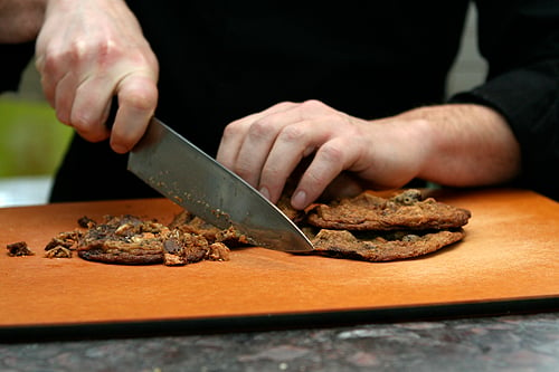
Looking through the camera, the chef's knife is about 94.1 centimeters away.
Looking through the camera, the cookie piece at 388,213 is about 91.6 centimeters away.
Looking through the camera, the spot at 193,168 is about 95.0 centimeters away.
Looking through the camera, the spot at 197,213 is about 95.0 centimeters away.
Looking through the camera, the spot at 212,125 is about 124.3 centimeters away.
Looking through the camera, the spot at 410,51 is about 125.9 centimeters away.
